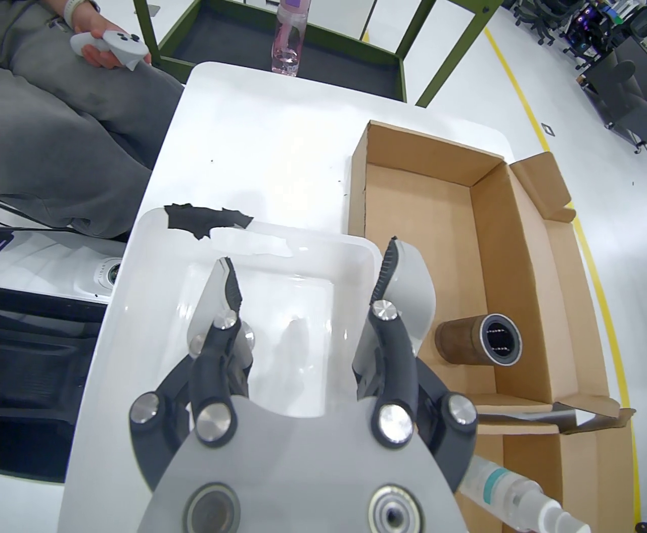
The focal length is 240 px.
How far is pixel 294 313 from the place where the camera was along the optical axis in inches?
10.90

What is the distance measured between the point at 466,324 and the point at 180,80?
76.4 cm

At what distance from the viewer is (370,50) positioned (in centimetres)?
73.7

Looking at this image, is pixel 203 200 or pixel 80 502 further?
pixel 203 200

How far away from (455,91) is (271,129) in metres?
1.888

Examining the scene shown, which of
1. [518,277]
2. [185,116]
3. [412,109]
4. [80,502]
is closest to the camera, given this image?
[80,502]

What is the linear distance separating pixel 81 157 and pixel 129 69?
21.3 centimetres

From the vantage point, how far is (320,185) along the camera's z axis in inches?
13.41

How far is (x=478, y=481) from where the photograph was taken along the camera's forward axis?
195 millimetres

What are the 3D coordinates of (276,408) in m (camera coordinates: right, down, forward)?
(-0.040, 0.153, 0.243)

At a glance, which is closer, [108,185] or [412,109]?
[108,185]

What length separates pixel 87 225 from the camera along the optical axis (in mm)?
408

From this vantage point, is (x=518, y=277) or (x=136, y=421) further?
(x=518, y=277)

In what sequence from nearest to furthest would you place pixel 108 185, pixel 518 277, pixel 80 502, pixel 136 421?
pixel 136 421 → pixel 80 502 → pixel 518 277 → pixel 108 185

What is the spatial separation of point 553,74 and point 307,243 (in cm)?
367.6

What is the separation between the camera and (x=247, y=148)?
34.0cm

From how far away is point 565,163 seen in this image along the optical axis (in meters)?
1.621

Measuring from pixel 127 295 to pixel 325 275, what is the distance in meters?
0.188

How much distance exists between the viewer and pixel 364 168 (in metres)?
0.290

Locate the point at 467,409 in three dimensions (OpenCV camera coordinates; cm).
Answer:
(4.4, 4.4, 6.7)

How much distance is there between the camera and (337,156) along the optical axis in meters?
0.364

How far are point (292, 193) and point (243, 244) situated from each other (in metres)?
0.132

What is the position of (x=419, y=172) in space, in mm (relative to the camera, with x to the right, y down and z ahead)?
(160, -135, 371)
